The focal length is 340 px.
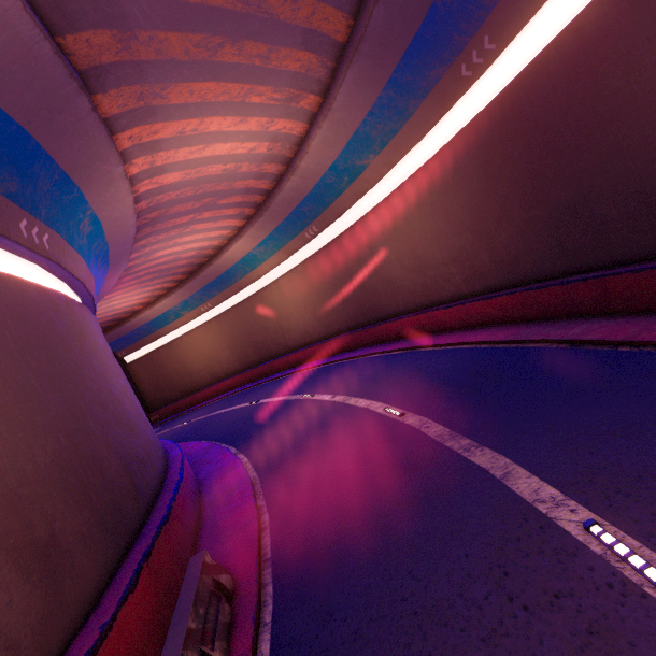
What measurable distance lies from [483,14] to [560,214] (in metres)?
6.10

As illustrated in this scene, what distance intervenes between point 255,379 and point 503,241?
87.5 ft

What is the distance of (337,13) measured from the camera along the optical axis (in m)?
10.1

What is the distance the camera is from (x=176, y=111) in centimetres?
1134

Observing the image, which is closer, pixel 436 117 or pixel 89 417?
pixel 89 417

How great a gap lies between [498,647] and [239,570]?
4.99m

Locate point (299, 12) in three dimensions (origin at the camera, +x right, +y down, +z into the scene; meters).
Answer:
(-0.81, -9.06, 9.73)

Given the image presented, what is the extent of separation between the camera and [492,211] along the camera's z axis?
1298 centimetres

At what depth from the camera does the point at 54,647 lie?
4789 mm

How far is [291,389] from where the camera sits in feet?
73.7

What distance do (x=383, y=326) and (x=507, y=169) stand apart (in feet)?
38.6

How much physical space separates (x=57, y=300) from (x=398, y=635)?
10.6 metres

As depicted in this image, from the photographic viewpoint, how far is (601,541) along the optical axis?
429 cm

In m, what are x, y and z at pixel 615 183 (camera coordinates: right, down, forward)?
(7.63, -3.84, 8.97)

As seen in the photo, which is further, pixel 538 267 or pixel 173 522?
pixel 538 267

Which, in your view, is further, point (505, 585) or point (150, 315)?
point (150, 315)

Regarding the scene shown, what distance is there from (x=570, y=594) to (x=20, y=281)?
36.8 feet

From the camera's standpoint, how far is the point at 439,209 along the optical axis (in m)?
15.3

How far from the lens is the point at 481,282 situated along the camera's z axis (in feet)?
49.5

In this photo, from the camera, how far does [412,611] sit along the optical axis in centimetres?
462

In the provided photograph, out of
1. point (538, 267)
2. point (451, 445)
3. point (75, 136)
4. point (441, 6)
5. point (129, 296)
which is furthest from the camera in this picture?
point (129, 296)

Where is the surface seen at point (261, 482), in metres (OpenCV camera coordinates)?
(-2.05, 4.80, 10.84)

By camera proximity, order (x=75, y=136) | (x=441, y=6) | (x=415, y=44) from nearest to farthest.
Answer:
(x=75, y=136), (x=441, y=6), (x=415, y=44)
